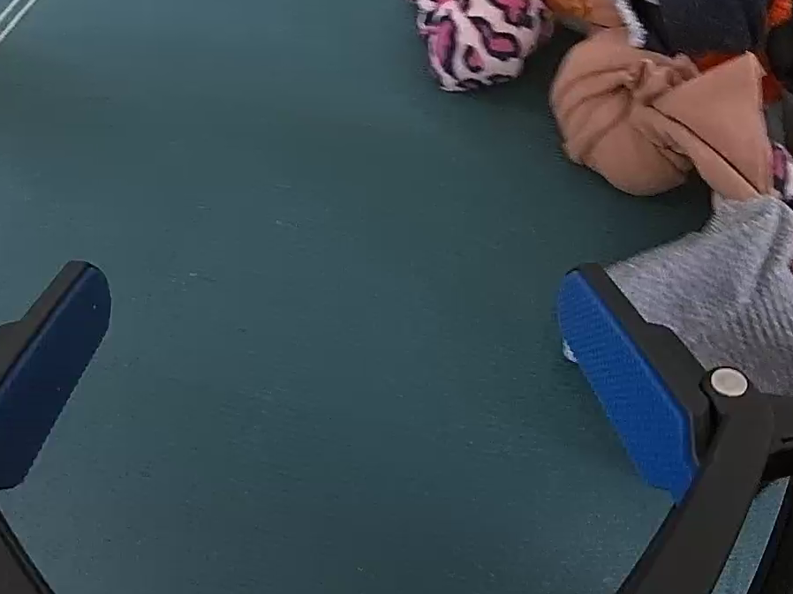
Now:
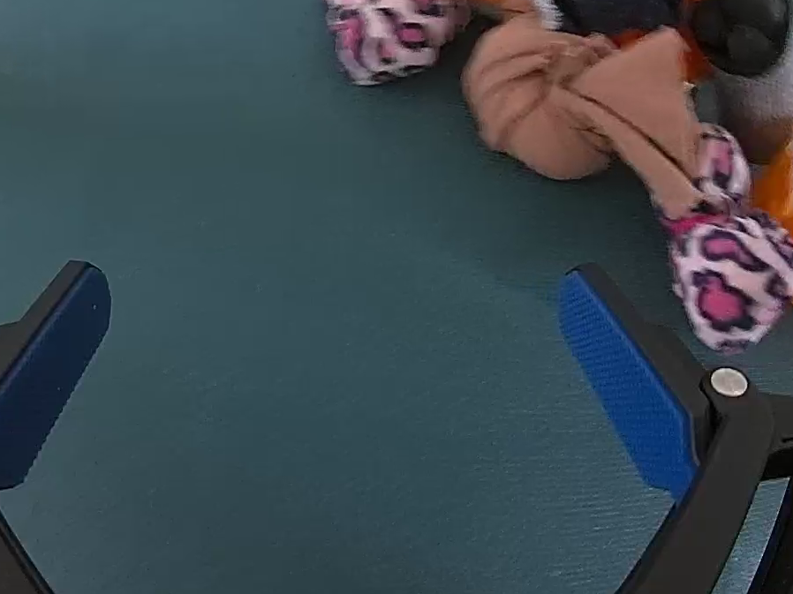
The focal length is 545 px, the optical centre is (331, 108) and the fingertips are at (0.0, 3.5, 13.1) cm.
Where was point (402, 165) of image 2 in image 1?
[485, 172]
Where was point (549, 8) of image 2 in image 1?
[635, 25]
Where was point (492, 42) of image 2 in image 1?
[579, 56]
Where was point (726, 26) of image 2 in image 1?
out of view
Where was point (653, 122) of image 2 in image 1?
[731, 144]
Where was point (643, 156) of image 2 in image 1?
[720, 177]
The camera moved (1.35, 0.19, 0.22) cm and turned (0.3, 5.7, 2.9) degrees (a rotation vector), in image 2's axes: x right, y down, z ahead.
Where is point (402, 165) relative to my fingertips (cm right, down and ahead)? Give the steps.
Same point in image 1: (485, 172)
Lens distortion: too large to triangulate
Depth by eye ≈ 21.4 cm
Right of the camera = (x - centre x) × depth / focal length = (402 - 331) × 21.4 / 545 = 2.8 cm
Down from the camera = (y - centre y) × depth / focal length = (165 - 108) × 21.4 / 545 = 2.2 cm
Offset = (right, down, depth) - fingertips = (2.8, 2.2, 21.4) - (0.0, 3.5, 13.1) = (2.8, -1.3, 8.3) cm
Between the fingers? no
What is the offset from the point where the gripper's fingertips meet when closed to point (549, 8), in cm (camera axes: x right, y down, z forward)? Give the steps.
Same point in image 1: (635, 25)
Lens distortion: too large to triangulate
Depth by eye ≈ 18.1 cm
Right of the camera ≈ 7.8 cm
Down from the camera ≈ -3.6 cm
Offset = (right, down, depth) - fingertips = (7.8, -3.6, 18.1) - (0.0, 3.5, 13.1) = (7.8, -7.1, 5.0) cm
Between the fingers? no
